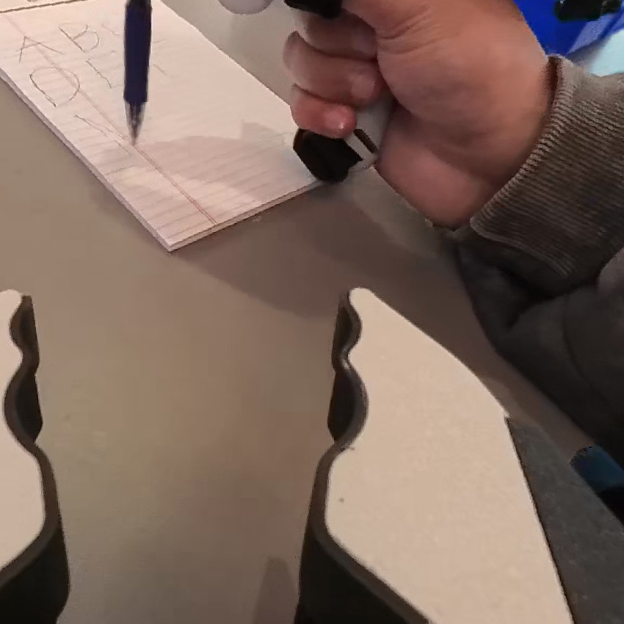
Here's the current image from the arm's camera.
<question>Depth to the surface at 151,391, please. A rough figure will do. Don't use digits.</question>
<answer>Twenty centimetres</answer>
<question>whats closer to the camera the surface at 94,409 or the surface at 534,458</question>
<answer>The surface at 534,458</answer>
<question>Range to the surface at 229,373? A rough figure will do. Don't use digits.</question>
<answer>Twenty-one centimetres</answer>
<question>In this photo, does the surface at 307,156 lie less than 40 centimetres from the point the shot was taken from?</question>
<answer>Yes</answer>
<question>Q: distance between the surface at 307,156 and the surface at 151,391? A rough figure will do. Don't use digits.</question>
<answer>Fourteen centimetres</answer>
